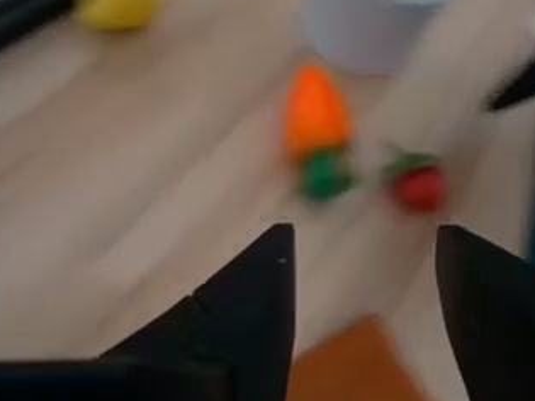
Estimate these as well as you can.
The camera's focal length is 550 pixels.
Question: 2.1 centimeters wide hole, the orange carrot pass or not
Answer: no

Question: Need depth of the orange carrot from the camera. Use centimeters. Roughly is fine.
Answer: 33 centimeters

